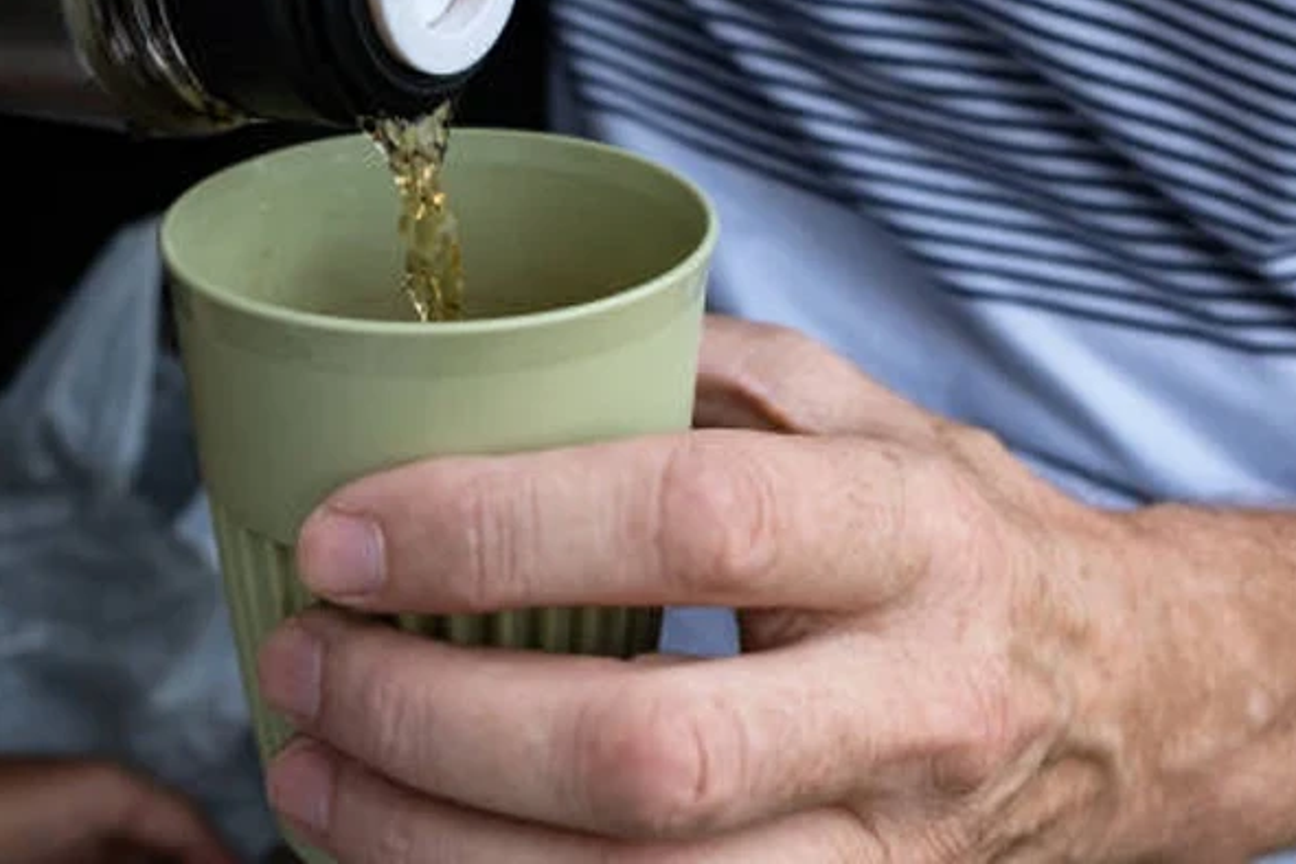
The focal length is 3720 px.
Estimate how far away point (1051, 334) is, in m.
0.697
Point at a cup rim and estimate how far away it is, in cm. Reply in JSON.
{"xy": [472, 323], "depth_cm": 50.6}
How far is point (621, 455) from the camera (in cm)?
51.9
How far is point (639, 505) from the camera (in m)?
0.518
